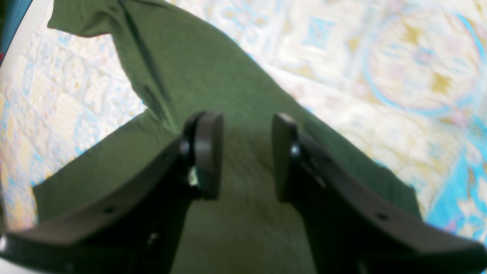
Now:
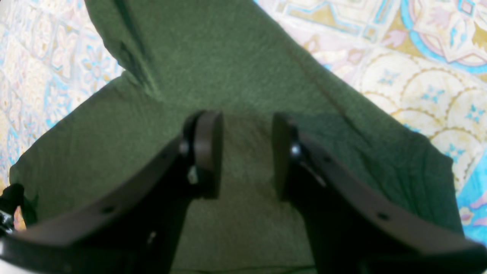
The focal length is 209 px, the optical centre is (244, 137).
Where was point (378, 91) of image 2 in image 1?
[351, 131]
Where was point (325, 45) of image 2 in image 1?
[307, 92]
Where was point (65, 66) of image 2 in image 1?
[96, 102]
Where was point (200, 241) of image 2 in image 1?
[206, 259]
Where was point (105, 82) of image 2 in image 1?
[130, 117]
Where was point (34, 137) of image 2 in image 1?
[61, 162]
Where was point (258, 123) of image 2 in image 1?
[256, 155]
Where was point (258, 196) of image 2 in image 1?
[257, 218]
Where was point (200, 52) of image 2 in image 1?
[209, 95]
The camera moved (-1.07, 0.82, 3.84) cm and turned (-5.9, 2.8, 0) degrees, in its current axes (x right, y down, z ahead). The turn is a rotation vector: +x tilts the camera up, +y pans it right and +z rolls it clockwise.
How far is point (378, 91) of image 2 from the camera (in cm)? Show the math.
Match in image 1: (351, 131)
Lens distortion: small
Corrected for the turn = (351, 131) rotated by (5.9, -2.8, 0) degrees = (339, 110)
Shift in x = 339 − 378 = -39 px
Pixels from centre = 339 − 244 = 95 px
Depth = (focal length × move right − pixels from centre × move ahead) / shift = (209 × (-1.07) − 95 × 3.84) / (-39) = (-223.63 − 364.8) / (-39) = -588.43 / (-39) = 15.1 cm
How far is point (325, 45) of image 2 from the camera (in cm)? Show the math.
Match in image 1: (307, 92)
Lens distortion: small
Corrected for the turn = (307, 92) rotated by (5.9, -2.8, 0) degrees = (298, 70)
Shift in x = 298 − 325 = -27 px
Pixels from centre = 298 − 244 = 54 px
Depth = (focal length × move right − pixels from centre × move ahead) / shift = (209 × (-1.07) − 54 × 3.84) / (-27) = (-223.63 − 207.36) / (-27) = -430.99 / (-27) = 16.0 cm
